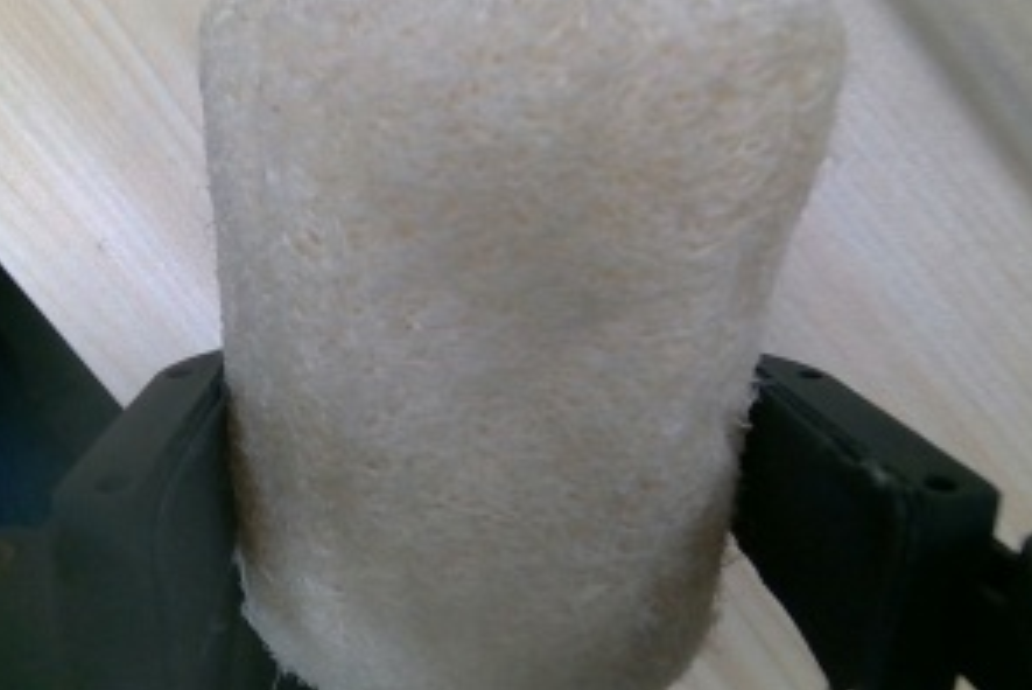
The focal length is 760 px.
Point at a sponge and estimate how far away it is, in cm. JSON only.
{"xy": [498, 337], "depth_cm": 6.5}
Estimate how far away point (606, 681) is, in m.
0.081
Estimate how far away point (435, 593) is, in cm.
7.6
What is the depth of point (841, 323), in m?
0.141
